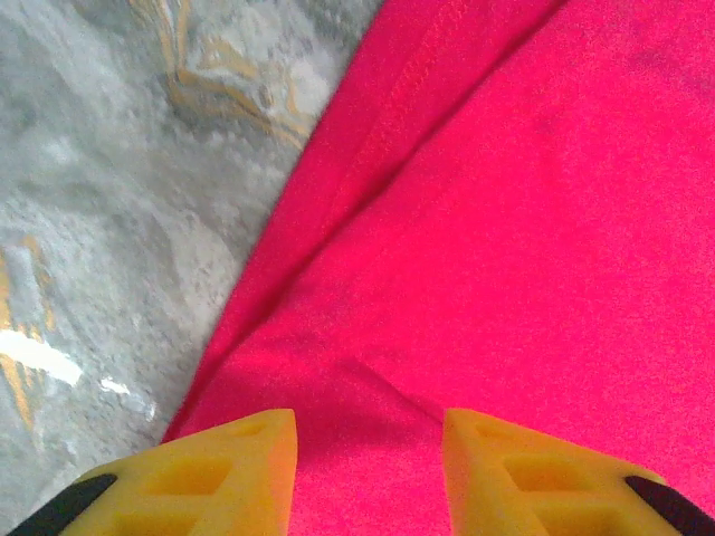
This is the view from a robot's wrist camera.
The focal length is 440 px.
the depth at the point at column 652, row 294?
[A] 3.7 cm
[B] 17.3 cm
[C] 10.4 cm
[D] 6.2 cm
[B] 17.3 cm
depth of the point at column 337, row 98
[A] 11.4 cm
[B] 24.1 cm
[A] 11.4 cm
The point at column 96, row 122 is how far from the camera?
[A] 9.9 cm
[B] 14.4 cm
[A] 9.9 cm
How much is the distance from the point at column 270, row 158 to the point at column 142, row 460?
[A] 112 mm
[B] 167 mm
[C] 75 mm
[C] 75 mm
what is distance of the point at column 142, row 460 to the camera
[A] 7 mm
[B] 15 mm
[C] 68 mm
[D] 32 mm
[C] 68 mm
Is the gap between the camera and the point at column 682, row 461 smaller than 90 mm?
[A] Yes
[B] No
[B] No
